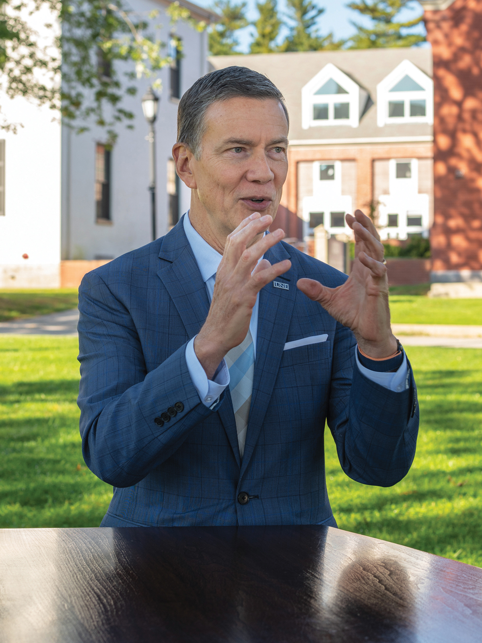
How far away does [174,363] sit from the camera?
158 centimetres

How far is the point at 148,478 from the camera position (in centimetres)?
187

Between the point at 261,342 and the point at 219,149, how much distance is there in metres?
0.52

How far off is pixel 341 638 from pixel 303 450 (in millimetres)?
881

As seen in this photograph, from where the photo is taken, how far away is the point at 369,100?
117ft

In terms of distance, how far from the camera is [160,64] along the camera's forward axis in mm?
12961

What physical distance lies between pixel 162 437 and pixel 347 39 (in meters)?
53.2

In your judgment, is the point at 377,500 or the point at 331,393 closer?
the point at 331,393

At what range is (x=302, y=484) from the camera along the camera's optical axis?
6.26ft

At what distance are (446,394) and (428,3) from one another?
1911 centimetres

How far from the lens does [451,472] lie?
16.6 feet

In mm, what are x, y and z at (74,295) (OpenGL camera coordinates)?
(-4236, 659, -18484)

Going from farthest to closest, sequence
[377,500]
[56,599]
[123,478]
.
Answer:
[377,500], [123,478], [56,599]

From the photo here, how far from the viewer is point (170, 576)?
1.28 meters

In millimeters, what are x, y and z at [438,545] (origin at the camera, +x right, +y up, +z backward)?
(1039, -1173, -3811)

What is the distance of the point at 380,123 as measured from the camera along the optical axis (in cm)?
3453

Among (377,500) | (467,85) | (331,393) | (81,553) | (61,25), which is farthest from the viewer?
(467,85)

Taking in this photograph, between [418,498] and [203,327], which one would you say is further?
[418,498]

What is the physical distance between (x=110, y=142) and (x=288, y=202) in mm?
18187

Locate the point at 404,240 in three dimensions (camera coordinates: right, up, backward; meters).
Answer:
(7.07, 3.53, -31.47)

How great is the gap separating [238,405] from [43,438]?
4202 mm

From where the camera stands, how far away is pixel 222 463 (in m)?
1.83
